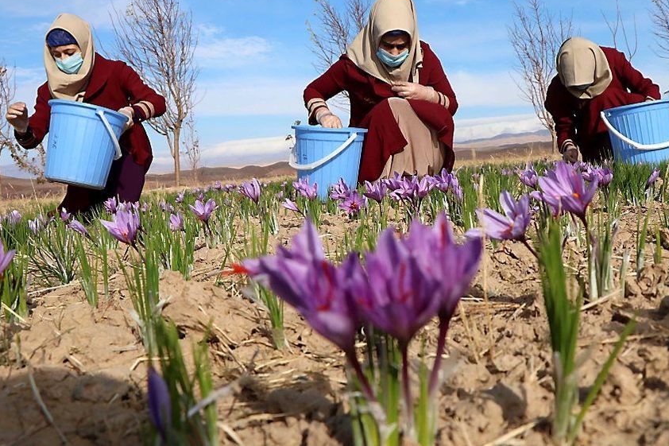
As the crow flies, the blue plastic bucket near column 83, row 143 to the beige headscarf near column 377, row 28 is 1.1 m.
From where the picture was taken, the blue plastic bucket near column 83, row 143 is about 2.3 m away.
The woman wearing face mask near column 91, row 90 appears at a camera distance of 2.7 m.
